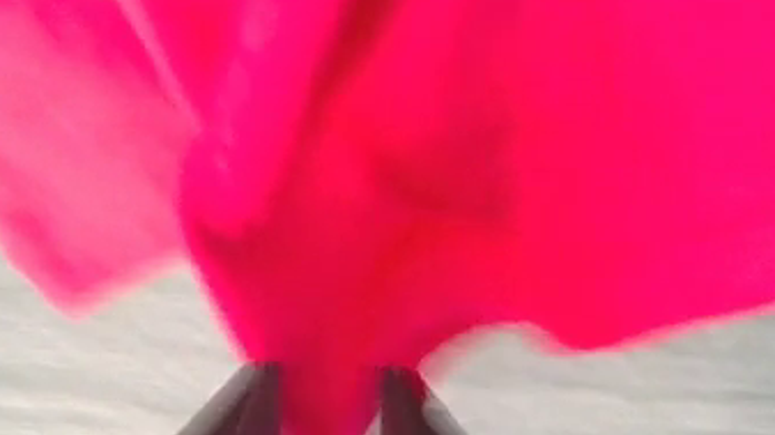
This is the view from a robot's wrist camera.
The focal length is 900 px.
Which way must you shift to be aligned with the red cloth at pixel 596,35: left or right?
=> right
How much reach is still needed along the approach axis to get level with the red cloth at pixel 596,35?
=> about 2.4 in
